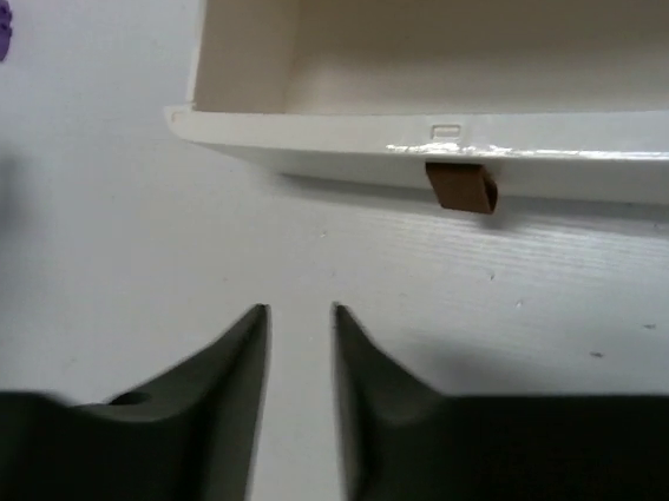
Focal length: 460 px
What's the difference between how far point x=47, y=11 is and how far point x=570, y=147 is from the camera (mm)?

My estimate is 273 millimetres.

Camera-to-point x=140, y=272 range (mm)?

Point x=140, y=272 sits about 326 millimetres away.

How far does point x=295, y=248 lie from the point of view of this shot (mm)?

Maybe 262 millimetres.

How much distance separates the camera from point x=230, y=426 (mm)?

It's roughly 84 millimetres from the lens.

Need depth of point x=497, y=241 from the camera. Report lengths in mm.

Somewhere near 210 millimetres.

Can you tell how far point x=254, y=287 is from the camera (mm)?

It's 276 millimetres away.

What is the direct line distance between point x=570, y=147 and point x=230, y=426 (mm)?

Looks like 114 millimetres.

